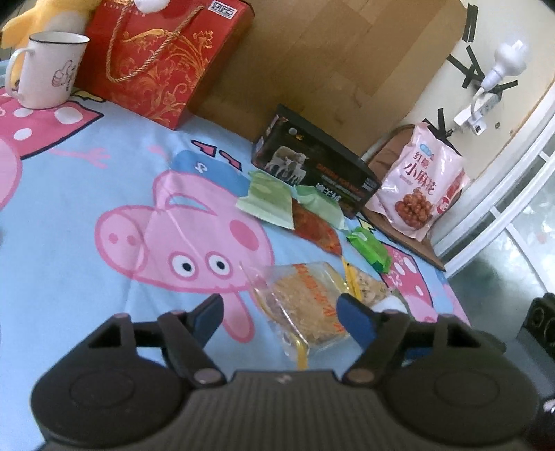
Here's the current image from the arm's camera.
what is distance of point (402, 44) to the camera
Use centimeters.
That's 34.2 centimeters.
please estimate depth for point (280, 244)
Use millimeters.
265 millimeters or so.
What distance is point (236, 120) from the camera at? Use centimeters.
It's roughly 42.3 centimeters from the lens.
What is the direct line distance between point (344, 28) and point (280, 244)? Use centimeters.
Estimated: 38.4 centimeters.
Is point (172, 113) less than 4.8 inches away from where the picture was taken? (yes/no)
No.
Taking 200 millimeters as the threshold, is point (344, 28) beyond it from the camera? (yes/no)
Yes.
